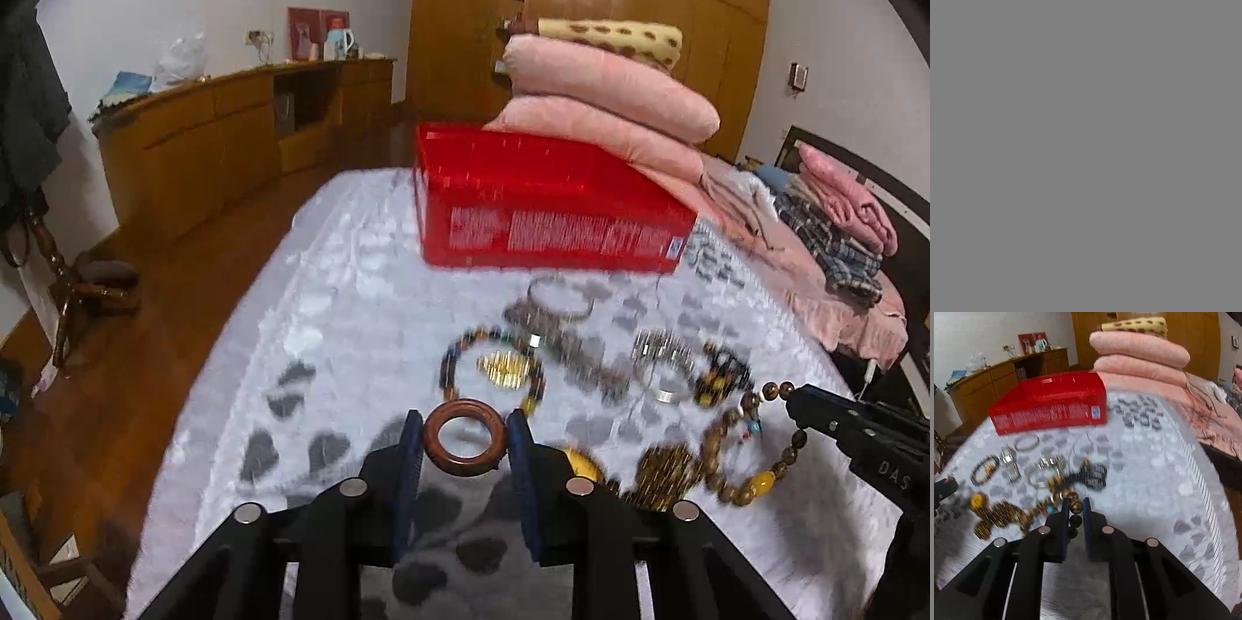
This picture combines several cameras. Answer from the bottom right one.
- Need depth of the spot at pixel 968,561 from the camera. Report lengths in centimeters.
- Approx. 10.2 cm
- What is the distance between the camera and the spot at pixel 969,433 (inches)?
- Approx. 54.1 in
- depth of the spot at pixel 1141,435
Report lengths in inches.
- Approx. 9.8 in
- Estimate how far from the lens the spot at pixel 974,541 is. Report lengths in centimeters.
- Approx. 12.2 cm
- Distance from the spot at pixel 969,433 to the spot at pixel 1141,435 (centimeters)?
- Approx. 200.6 cm
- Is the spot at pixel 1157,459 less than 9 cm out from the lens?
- No
